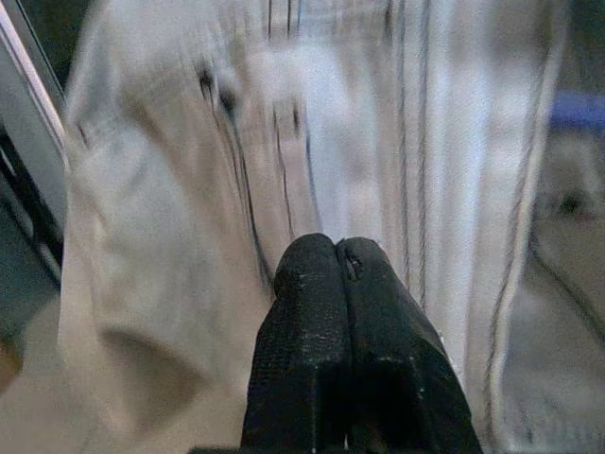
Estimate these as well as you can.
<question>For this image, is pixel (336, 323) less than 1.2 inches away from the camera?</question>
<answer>No</answer>
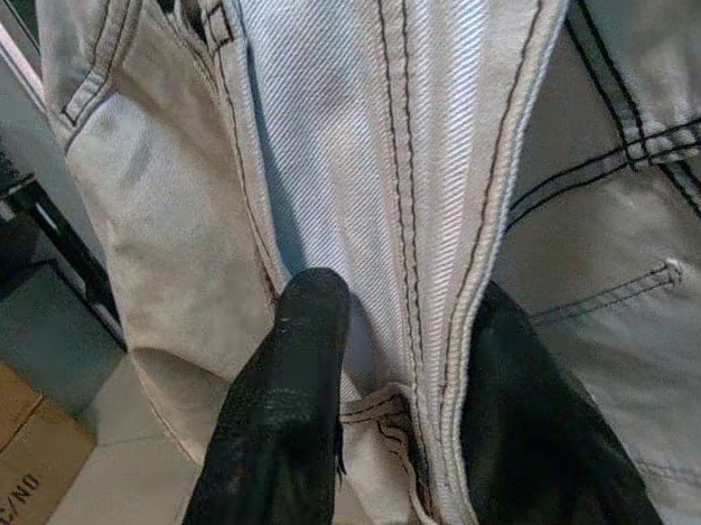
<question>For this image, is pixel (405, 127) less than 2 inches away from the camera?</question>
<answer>No</answer>
